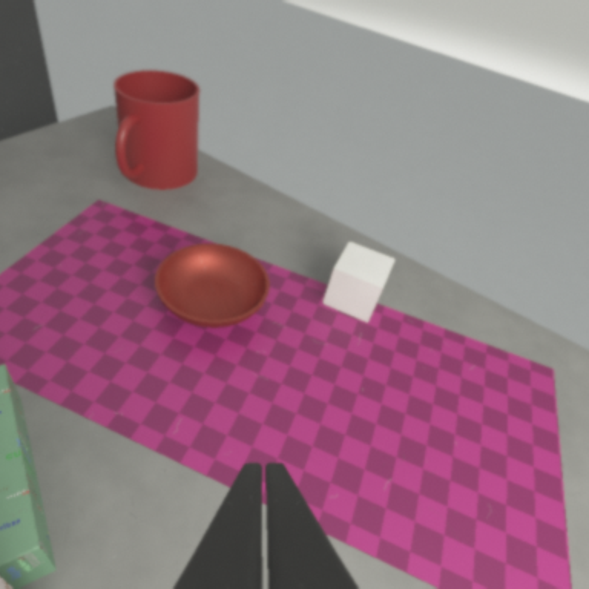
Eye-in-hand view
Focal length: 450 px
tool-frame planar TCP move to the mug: 4.1 inches left, 6.8 inches up
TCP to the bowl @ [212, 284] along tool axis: 11.1 inches
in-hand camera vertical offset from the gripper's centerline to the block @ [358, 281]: 1.1 inches up
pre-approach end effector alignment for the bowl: 1.7 inches left, 0.9 inches up
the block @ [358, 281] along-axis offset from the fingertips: 10.1 inches
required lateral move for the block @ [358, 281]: right
